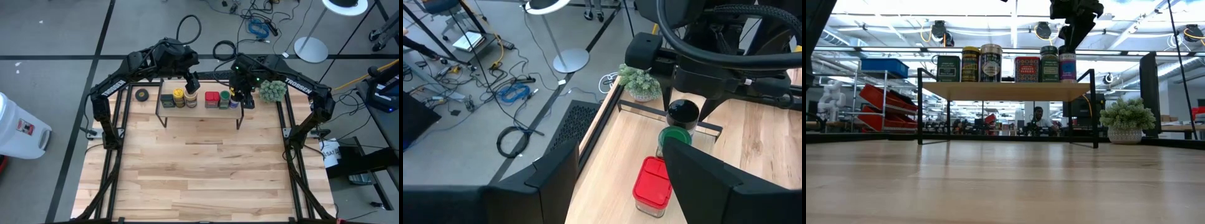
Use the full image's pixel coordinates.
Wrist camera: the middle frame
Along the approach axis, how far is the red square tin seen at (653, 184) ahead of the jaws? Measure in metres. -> Approximately 0.126 metres.
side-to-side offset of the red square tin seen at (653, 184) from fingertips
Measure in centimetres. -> 5.7 centimetres to the right.
